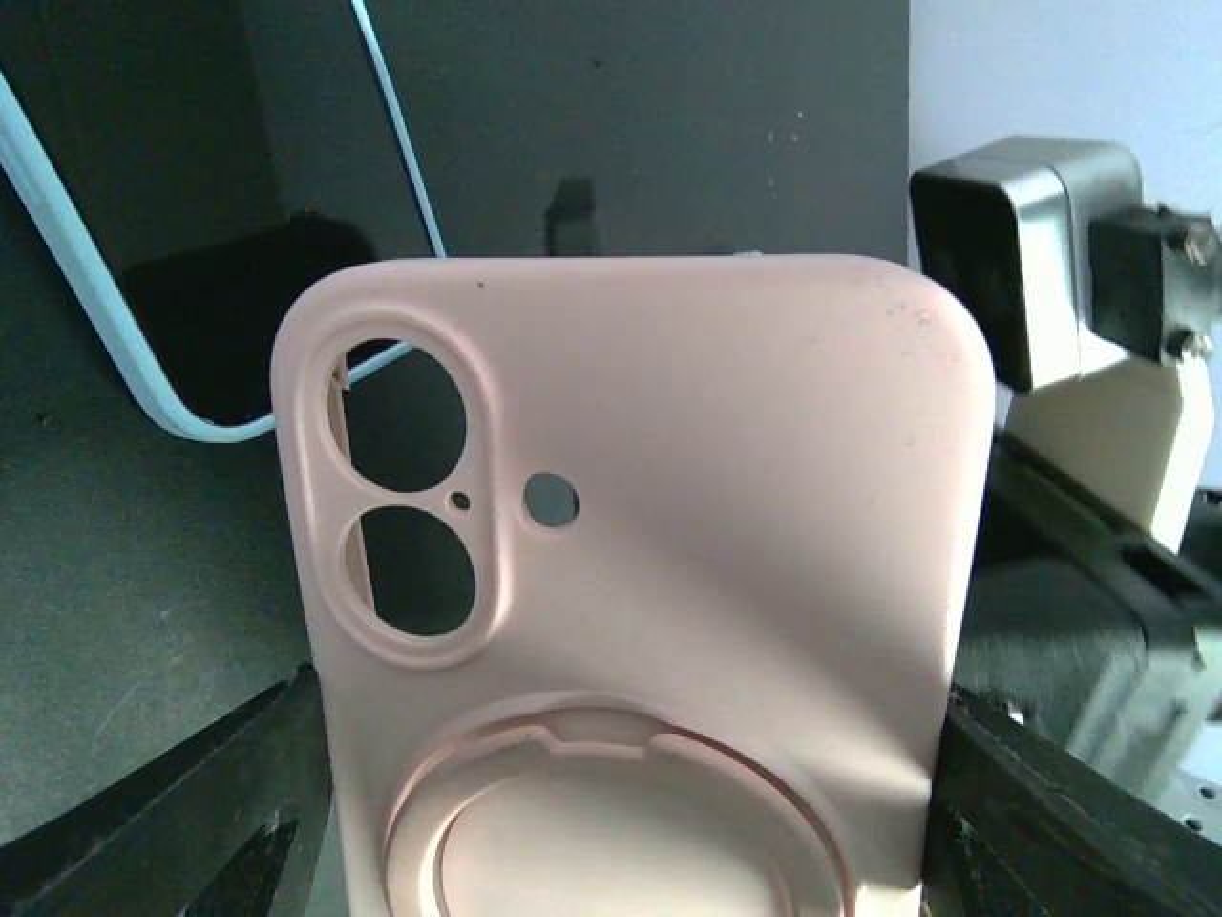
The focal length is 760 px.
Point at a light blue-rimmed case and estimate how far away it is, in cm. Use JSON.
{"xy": [107, 316], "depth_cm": 12.5}
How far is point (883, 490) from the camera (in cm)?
7.5
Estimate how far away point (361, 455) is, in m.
0.177
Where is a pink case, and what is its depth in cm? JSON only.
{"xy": [680, 707], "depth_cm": 8.3}
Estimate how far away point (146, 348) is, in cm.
13.0
